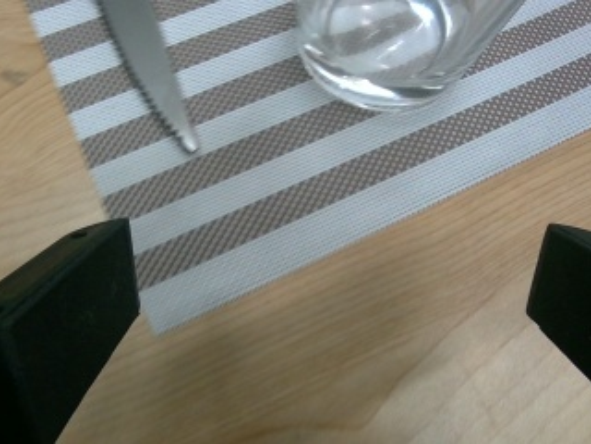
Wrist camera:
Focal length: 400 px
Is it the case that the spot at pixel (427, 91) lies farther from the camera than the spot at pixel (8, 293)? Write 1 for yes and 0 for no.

1

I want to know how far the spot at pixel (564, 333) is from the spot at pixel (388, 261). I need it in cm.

Roughly 5.6 cm in a straight line.

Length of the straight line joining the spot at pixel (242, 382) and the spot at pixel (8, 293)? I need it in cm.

Close to 7.5 cm.

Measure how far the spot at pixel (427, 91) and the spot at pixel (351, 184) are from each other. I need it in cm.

It's about 4.6 cm.

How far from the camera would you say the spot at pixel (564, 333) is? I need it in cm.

Roughly 8.2 cm.

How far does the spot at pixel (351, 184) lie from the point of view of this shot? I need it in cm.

13.7 cm from the camera.

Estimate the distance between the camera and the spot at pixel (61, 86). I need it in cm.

About 14.3 cm.

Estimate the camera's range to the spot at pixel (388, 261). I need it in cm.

Depth: 13.1 cm.

